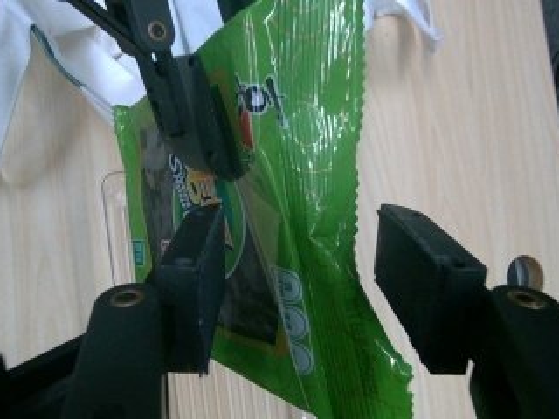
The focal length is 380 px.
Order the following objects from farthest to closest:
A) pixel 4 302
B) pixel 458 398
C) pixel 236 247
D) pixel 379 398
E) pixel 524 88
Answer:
pixel 524 88
pixel 458 398
pixel 4 302
pixel 236 247
pixel 379 398

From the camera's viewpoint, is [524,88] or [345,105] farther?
[524,88]

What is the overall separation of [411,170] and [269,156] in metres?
0.329

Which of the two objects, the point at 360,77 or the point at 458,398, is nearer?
the point at 360,77

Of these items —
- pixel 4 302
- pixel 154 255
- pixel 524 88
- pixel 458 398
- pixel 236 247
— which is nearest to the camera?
pixel 236 247

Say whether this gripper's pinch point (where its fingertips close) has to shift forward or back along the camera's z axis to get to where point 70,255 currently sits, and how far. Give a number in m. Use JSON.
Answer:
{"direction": "forward", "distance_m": 0.180}

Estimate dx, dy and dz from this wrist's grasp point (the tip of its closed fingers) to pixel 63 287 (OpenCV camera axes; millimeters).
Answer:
(-173, 54, 177)

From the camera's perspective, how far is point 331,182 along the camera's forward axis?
3.10 inches

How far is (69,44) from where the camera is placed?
0.272 meters

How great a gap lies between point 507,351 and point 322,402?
0.123 ft

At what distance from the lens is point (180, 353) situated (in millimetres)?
88

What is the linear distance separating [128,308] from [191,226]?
0.031m

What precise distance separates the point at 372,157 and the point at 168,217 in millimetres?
255

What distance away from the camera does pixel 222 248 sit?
103 mm

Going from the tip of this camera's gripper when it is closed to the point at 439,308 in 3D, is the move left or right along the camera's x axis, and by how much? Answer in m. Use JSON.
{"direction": "right", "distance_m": 0.031}

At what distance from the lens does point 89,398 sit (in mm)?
57

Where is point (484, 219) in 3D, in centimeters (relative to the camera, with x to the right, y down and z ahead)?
(21.2, 1.0, 39.8)

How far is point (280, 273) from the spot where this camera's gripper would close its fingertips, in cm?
3.1

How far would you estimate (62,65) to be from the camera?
0.229m

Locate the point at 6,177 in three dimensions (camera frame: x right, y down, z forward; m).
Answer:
(-0.212, -0.025, 0.286)

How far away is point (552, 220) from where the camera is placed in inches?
16.58

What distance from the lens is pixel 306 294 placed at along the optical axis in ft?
0.258

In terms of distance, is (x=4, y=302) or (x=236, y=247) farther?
(x=4, y=302)

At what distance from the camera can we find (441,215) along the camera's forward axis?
1.260ft

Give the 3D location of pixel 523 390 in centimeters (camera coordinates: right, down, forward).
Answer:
(4.2, 3.1, 6.6)

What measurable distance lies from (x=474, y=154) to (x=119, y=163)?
34.8cm
